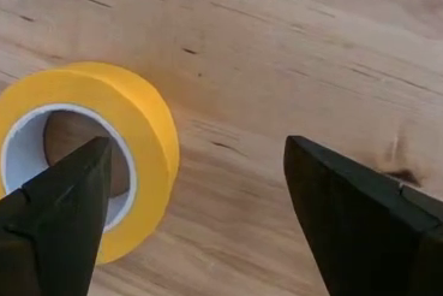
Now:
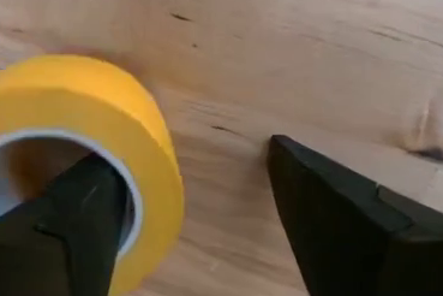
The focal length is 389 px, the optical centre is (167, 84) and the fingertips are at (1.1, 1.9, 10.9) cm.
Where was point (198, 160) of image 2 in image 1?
[200, 171]
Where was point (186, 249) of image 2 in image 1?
[188, 248]
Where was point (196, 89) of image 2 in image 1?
[200, 111]
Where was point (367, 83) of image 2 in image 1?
[345, 112]
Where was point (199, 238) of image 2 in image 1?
[200, 240]
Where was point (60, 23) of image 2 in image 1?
[91, 52]
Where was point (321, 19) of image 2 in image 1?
[304, 57]
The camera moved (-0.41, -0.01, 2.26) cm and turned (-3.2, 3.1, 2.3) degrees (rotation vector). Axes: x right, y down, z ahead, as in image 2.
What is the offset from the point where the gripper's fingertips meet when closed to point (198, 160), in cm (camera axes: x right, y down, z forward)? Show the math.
Same point in image 1: (200, 171)
Lens distortion: small
Without the rotation = (200, 171) rotated by (3.2, -3.1, -2.3) degrees = (182, 147)
Disparity in x = 182 - 198 = -16 px
Pixels from centre = 182 - 167 = 15 px
Depth = (focal length × move right - pixels from centre × move ahead) / disparity = (389 × (-0.41) - 15 × 2.26) / (-16) = (-159.49 - 33.9) / (-16) = -193.39 / (-16) = 12.1 cm
Right of the camera = (x - centre x) × depth / focal length = (198 - 167) × 12.1 / 389 = 1.0 cm
Down from the camera = (y - centre y) × depth / focal length = (160 - 84) × 12.1 / 389 = 2.4 cm
From the fingertips = (right, down, depth) - fingertips = (1.0, 2.4, 12.1) - (1.1, 1.9, 10.9) = (-0.1, 0.5, 1.2) cm
Would the fingertips close on that exact spot? maybe
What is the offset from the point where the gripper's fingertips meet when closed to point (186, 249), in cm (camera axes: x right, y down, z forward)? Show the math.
Same point in image 1: (188, 248)
Lens distortion: small
Without the rotation = (188, 248) rotated by (3.2, -3.1, -2.3) degrees = (173, 222)
Disparity in y = 222 - 249 = -27 px
Pixels from centre = 222 - 84 = 138 px
Depth = (focal length × move down - pixels from centre × move ahead) / disparity = (389 × (-0.01) - 138 × 2.26) / (-27) = (-3.89 - 311.88) / (-27) = -315.77 / (-27) = 11.7 cm
Right of the camera = (x - centre x) × depth / focal length = (186 - 167) × 11.7 / 389 = 0.6 cm
Down from the camera = (y - centre y) × depth / focal length = (249 - 84) × 11.7 / 389 = 5.0 cm
From the fingertips = (right, down, depth) - fingertips = (0.6, 5.0, 11.7) - (1.1, 1.9, 10.9) = (-0.5, 3.1, 0.8) cm
Would the fingertips close on that exact spot? no
